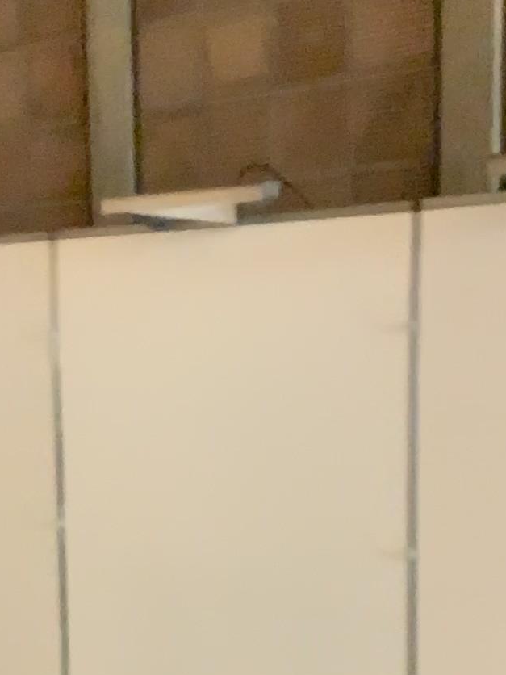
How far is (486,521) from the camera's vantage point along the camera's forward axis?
3303mm

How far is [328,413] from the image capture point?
140 inches

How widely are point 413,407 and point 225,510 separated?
2.19 ft

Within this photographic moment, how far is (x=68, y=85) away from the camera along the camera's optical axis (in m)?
4.39

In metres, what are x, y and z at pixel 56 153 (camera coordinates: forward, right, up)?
(4.42, -0.66, 0.61)

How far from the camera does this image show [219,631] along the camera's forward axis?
3752 millimetres

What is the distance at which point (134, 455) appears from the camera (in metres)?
3.92

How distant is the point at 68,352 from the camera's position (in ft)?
13.3

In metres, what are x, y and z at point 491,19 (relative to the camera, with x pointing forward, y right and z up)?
(3.53, 0.62, 0.81)

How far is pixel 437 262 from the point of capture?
340 cm

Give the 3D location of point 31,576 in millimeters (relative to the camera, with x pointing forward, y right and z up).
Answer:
(4161, -719, -777)

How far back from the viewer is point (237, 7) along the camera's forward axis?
13.1ft

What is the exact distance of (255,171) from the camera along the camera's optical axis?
3.96 m
